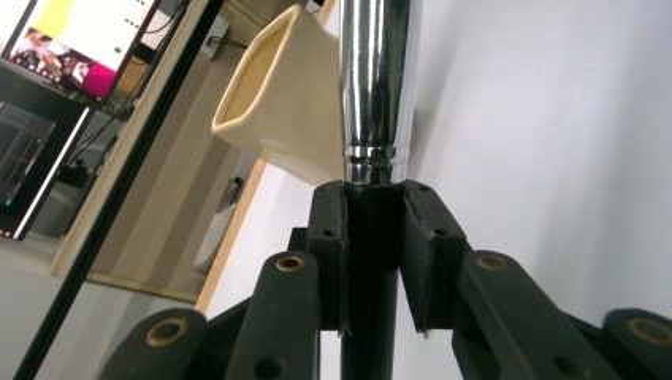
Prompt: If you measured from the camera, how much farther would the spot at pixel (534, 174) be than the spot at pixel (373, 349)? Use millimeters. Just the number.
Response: 72

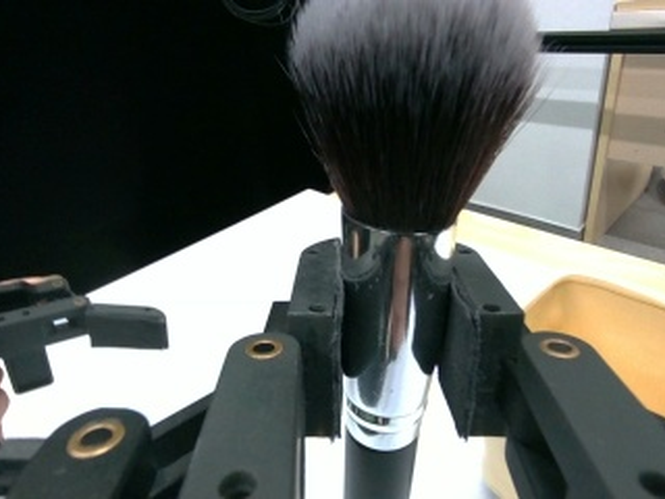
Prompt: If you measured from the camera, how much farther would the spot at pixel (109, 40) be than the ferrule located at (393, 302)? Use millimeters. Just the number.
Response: 1053

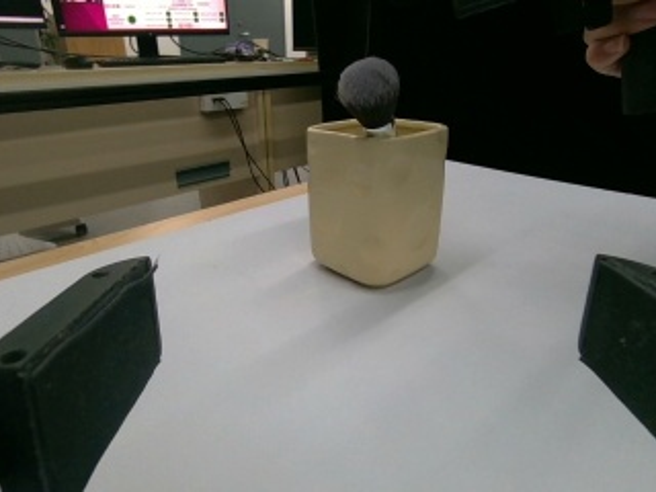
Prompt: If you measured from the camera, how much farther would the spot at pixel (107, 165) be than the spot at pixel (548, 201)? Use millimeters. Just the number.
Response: 840

